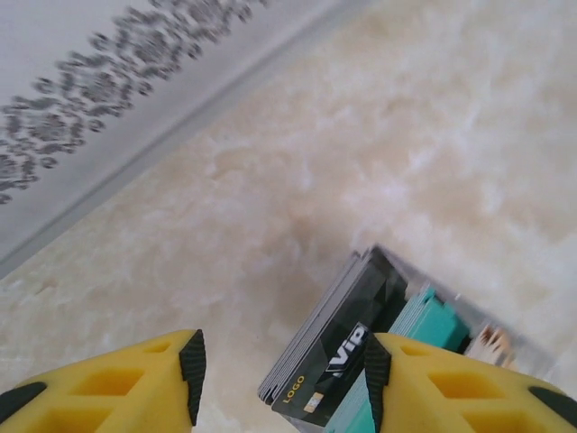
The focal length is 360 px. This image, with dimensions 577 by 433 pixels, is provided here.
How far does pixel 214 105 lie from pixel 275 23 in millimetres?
103

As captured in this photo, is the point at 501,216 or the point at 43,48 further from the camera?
the point at 43,48

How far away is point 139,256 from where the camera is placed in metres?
0.323

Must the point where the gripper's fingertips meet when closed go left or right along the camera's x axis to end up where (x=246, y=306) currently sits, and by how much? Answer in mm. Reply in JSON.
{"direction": "left", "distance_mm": 29}

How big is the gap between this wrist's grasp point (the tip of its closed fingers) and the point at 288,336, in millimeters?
169

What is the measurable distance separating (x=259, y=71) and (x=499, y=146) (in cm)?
23.2

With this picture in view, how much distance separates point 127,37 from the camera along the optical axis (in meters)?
0.296

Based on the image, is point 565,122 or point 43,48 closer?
point 565,122

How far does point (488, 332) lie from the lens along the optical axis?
0.173 m

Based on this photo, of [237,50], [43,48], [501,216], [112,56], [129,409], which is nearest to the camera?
[129,409]

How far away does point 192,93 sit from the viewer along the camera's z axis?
367 mm

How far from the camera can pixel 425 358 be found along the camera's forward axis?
75 millimetres

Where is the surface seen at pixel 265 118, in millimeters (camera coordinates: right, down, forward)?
(-16, -95, 335)

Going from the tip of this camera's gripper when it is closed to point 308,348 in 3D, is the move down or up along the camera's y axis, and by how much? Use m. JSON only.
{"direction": "down", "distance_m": 0.028}

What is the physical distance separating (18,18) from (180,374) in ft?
0.980

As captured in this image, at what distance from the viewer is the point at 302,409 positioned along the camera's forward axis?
180mm

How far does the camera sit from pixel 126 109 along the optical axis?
13.56 inches

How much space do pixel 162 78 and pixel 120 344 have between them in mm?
245

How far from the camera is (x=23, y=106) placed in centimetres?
29.4

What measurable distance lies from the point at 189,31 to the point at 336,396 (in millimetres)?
317

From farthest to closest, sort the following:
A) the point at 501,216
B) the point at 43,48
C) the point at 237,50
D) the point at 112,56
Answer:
the point at 237,50, the point at 112,56, the point at 43,48, the point at 501,216

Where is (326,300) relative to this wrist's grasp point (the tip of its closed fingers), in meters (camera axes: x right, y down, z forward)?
(0.021, 0.006, 0.083)

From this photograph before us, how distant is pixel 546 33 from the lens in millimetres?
278

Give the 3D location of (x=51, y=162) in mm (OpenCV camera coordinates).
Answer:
(-226, -56, 345)

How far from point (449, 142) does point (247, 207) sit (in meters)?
0.169

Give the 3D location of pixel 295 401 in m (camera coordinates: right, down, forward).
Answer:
(0.006, 0.091, 0.175)

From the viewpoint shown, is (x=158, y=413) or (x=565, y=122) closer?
(x=158, y=413)
